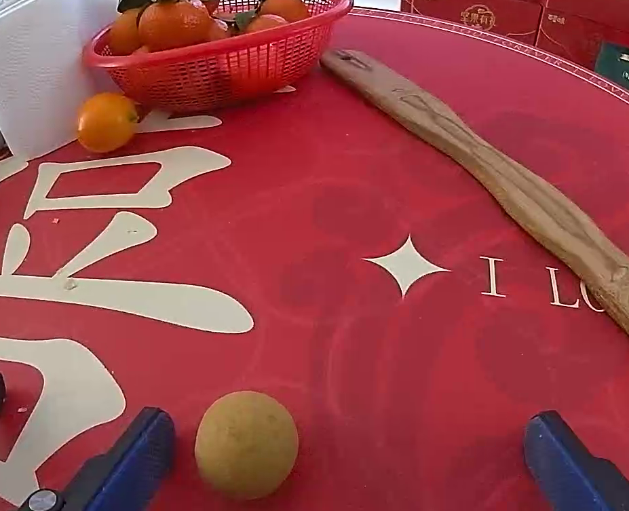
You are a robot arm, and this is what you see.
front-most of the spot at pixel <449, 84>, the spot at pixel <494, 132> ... The spot at pixel <494, 132>
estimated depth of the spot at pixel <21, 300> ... 14.9 cm
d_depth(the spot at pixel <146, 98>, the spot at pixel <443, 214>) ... 5.1 cm
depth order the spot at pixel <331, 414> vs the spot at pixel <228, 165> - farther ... The spot at pixel <228, 165>
